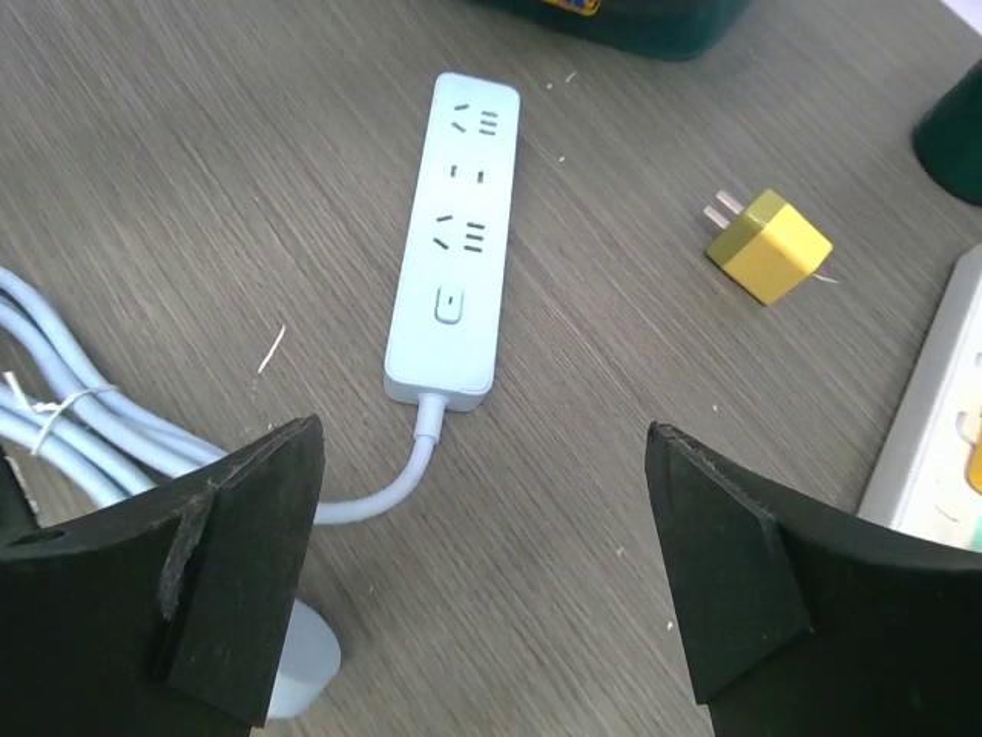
Query: If the gripper slid straight sideways into the yellow block adapter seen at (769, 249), which side of the yellow block adapter, as the camera sees it, would take the hit, left or right?
[A] left
[B] right
Result: A
Query: So that the arms' paths don't cross, which object should the right-hand arm in the image handle, the yellow block adapter or the long white socket strip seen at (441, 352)?
[A] the long white socket strip
[B] the yellow block adapter
Result: B
